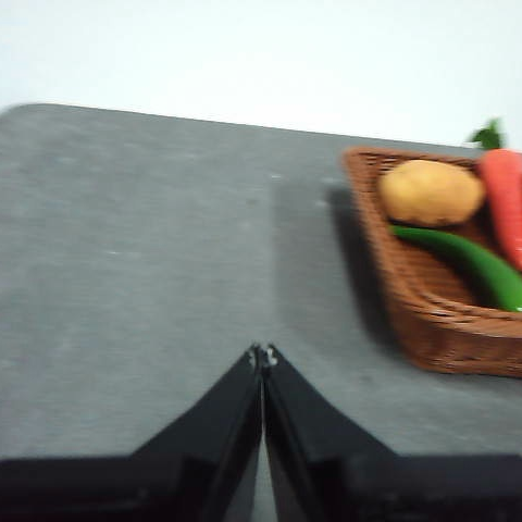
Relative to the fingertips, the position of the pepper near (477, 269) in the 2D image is higher.
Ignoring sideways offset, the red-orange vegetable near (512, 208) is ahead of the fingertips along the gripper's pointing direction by 32.3 centimeters.
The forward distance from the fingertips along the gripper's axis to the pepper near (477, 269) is 23.5 centimeters.
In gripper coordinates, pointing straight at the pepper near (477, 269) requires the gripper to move down.
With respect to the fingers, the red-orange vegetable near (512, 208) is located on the right.
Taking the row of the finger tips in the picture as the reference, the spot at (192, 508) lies below it.
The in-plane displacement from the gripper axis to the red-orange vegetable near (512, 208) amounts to 22.6 centimeters right and 4.0 centimeters down.
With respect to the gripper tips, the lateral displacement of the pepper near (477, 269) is 16.3 centimeters right.
